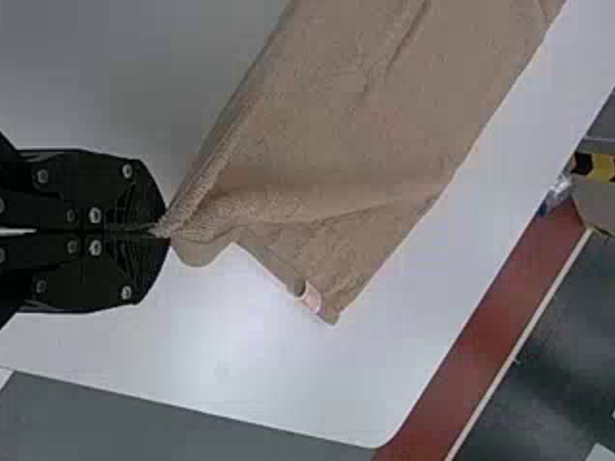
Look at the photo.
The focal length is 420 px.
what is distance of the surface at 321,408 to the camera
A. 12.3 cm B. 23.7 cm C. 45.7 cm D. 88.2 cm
C

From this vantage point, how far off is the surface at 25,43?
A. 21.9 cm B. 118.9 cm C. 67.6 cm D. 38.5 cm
A

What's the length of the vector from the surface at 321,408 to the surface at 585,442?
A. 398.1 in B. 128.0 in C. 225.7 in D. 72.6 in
C

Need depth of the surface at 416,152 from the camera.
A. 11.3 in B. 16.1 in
B

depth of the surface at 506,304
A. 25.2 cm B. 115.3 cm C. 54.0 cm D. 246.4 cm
D

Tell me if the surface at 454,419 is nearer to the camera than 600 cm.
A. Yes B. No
A

